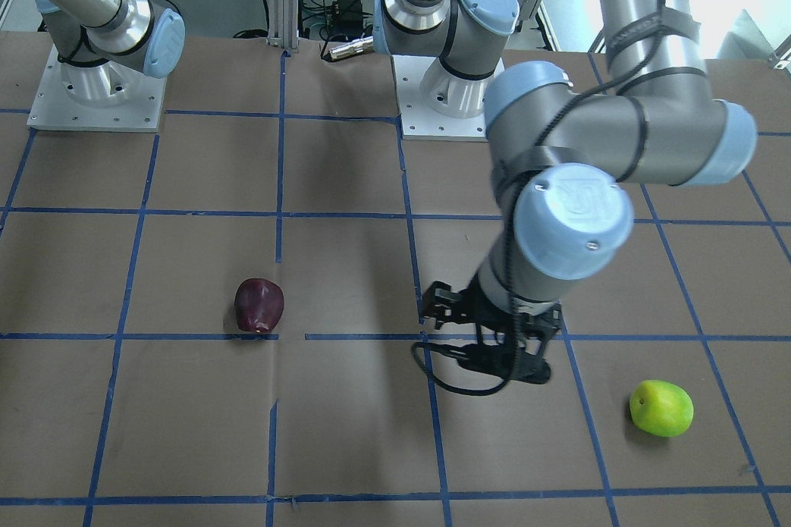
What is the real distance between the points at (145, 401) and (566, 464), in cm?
63.0
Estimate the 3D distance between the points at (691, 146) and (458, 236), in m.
0.53
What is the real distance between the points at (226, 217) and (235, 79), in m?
0.36
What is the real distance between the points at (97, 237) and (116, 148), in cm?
20.5
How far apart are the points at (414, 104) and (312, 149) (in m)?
0.24
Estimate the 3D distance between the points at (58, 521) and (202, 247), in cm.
45.9
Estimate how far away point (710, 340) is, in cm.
88.3
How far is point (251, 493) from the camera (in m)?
0.74
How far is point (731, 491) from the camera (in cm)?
76.8
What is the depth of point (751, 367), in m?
0.87
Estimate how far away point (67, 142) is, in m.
1.03
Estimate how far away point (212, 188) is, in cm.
99.2
